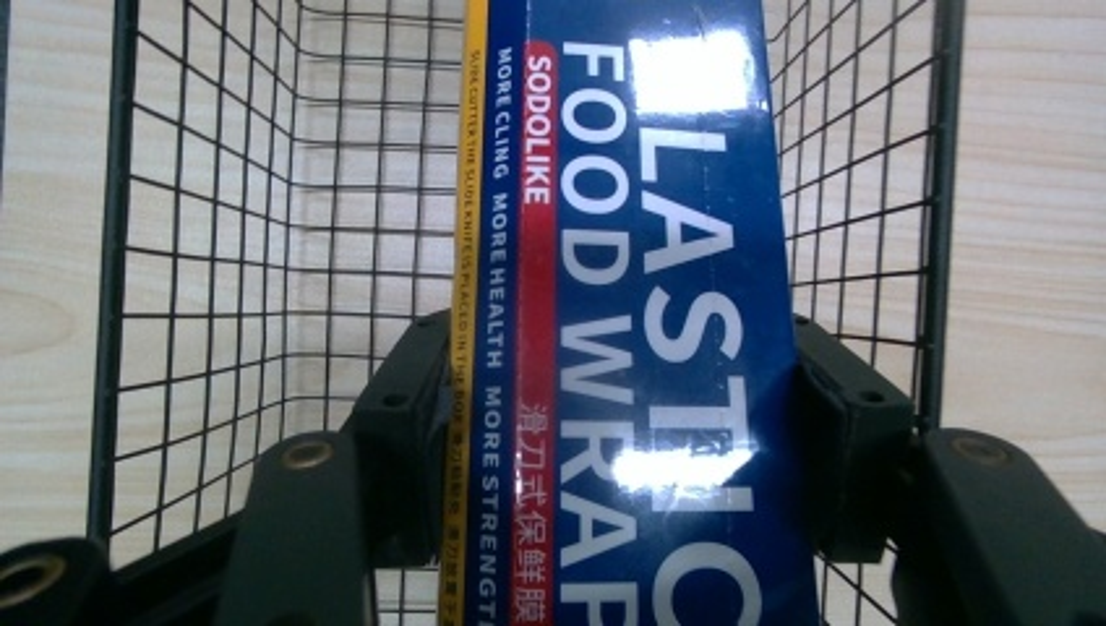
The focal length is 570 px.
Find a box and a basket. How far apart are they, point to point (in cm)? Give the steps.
Box: pixel (624, 473), depth ≈ 7.4 cm
Basket: pixel (277, 223), depth ≈ 16.1 cm
Offset in the image plane ≈ 10.0 cm
Depth offset = 16.1 − 7.4 = 8.7 cm
Straight-line distance = √(offset in the image plane² + depth offset²) = √(10.0² + 8.7²) = 13.3 cm
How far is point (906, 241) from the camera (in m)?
0.184
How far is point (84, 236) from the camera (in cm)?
17.0
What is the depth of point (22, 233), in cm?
16.9
